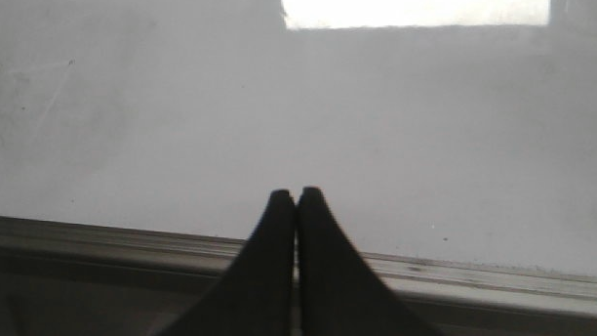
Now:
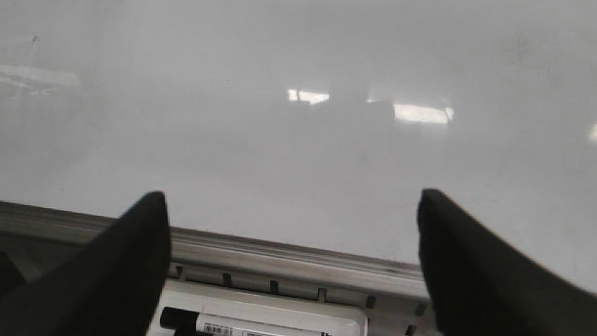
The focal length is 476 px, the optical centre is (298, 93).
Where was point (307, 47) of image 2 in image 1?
[315, 54]
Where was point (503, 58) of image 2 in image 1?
[496, 51]
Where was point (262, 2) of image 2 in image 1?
[275, 20]
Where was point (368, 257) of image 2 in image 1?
[386, 256]
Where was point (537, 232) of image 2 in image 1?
[564, 218]
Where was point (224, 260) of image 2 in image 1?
hidden
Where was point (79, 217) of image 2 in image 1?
[85, 230]
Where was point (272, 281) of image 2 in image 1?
hidden
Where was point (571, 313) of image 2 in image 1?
on the gripper
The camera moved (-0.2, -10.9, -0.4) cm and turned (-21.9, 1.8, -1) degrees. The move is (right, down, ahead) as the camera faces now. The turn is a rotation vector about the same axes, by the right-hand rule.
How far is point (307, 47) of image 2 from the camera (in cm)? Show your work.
In image 1: (315, 54)
Lens distortion: small
Corrected for the turn = (315, 54) rotated by (21.9, -1.8, 1) degrees = (303, -145)
Shift in y = -145 - 47 = -192 px
Pixels from centre = -145 - 93 = -238 px
Depth = (focal length * move down - pixels from centre * move ahead) / shift = (476 * (-10.9) - (-238) * (-0.4)) / (-192) = (-5188.4 - 95.2) / (-192) = -5283.6 / (-192) = 27.5 cm
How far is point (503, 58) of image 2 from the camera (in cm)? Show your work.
In image 1: (496, 51)
Lens distortion: small
Corrected for the turn = (496, 51) rotated by (21.9, -1.8, 1) degrees = (503, -143)
Shift in y = -143 - 58 = -201 px
Pixels from centre = -143 - 93 = -236 px
Depth = (focal length * move down - pixels from centre * move ahead) / shift = (476 * (-10.9) - (-236) * (-0.4)) / (-201) = (-5188.4 - 94.4) / (-201) = -5282.8 / (-201) = 26.3 cm
